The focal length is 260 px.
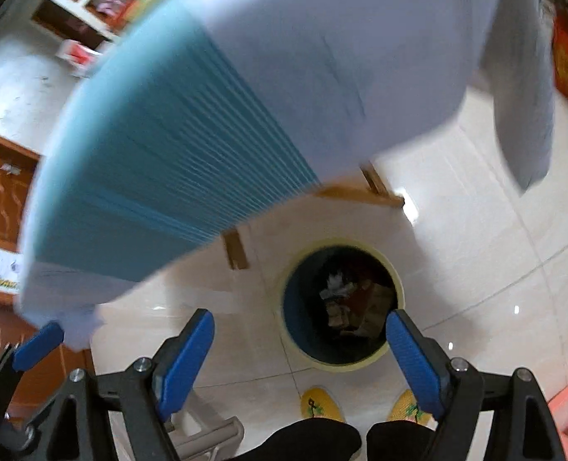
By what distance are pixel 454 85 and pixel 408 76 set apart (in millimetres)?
40

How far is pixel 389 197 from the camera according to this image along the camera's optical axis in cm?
55.4

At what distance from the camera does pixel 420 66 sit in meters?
0.101

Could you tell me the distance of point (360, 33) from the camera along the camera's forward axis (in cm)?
8.3

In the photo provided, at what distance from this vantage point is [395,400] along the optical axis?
0.507 m

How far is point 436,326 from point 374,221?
322 millimetres

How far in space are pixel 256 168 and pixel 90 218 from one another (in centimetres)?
11.8

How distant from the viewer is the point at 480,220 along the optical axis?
0.518 metres

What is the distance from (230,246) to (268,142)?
1.613ft

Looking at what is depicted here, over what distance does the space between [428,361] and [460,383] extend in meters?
0.015

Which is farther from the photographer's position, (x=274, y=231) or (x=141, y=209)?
(x=274, y=231)

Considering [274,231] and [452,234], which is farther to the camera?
[274,231]

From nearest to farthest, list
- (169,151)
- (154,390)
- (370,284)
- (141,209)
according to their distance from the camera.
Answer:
(154,390), (169,151), (141,209), (370,284)

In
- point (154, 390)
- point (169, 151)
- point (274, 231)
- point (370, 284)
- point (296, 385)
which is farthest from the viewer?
point (274, 231)

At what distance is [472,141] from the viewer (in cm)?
56.4

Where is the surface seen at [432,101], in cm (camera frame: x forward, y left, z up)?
(12.5, -9.1, 8.3)

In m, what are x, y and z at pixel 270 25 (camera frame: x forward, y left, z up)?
(0.076, 0.007, 0.081)

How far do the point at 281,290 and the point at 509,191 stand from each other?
2.164ft

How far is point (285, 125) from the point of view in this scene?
0.125 meters

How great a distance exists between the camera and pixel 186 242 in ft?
0.662

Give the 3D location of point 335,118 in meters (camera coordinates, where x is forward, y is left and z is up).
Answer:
(0.128, -0.027, 0.062)

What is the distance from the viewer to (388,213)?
639 millimetres

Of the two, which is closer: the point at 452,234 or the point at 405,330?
the point at 405,330
